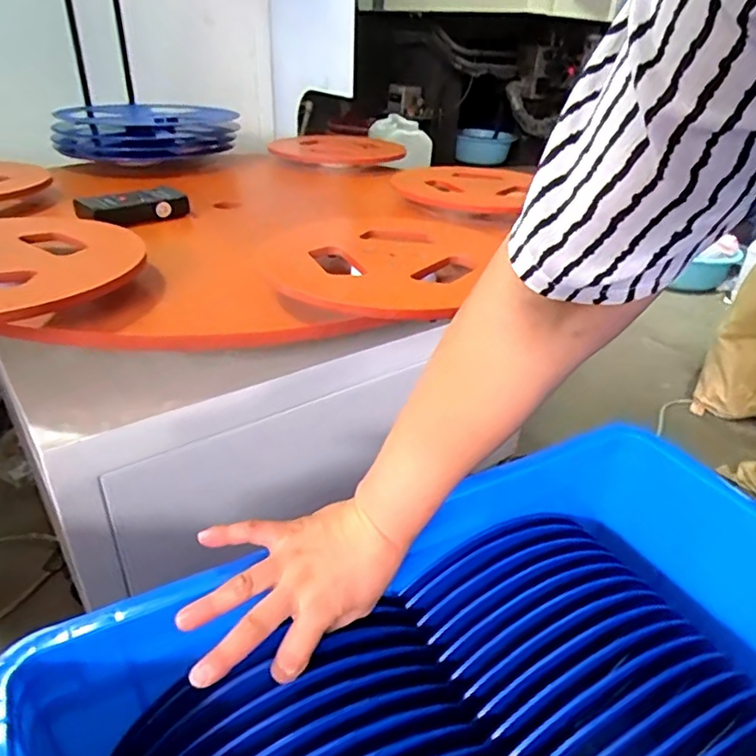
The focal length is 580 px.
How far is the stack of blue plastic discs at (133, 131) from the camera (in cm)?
109.5
